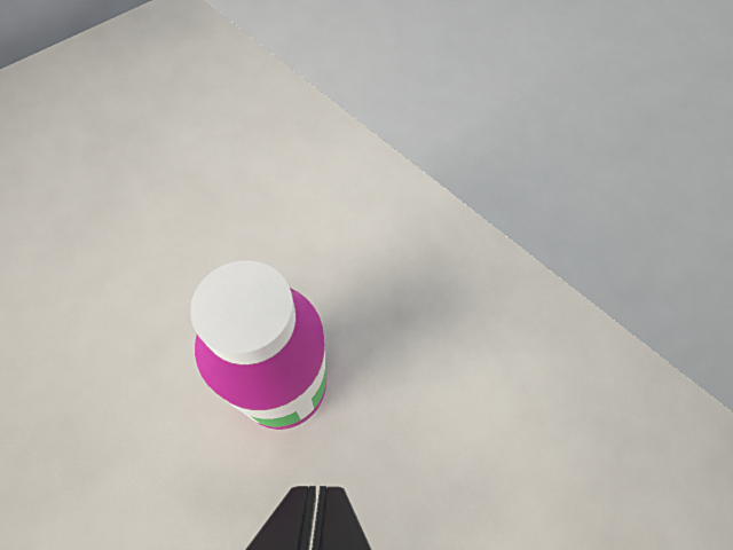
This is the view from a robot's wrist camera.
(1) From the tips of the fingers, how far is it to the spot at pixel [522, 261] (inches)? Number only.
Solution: 8.6
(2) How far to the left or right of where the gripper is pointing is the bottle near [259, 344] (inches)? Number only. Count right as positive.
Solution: -0.7
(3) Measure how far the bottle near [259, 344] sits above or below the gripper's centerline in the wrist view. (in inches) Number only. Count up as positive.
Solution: 1.2
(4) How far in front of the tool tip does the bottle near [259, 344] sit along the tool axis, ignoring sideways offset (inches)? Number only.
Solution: 1.0
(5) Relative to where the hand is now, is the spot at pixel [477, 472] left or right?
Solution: right
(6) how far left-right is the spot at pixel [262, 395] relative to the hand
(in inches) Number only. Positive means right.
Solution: -0.9
